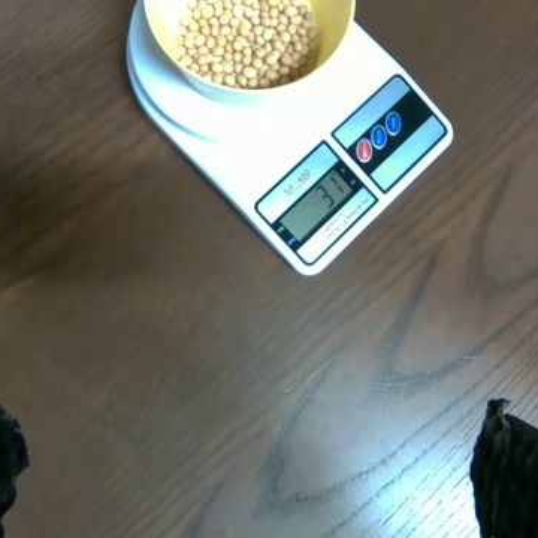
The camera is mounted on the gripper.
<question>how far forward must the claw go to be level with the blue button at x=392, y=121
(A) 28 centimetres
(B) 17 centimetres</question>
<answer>A</answer>
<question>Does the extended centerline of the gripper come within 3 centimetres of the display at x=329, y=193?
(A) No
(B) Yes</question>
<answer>A</answer>
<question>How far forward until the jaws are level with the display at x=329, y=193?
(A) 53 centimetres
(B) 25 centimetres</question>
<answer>B</answer>
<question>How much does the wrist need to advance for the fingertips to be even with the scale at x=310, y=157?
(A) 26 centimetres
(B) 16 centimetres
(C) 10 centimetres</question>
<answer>A</answer>
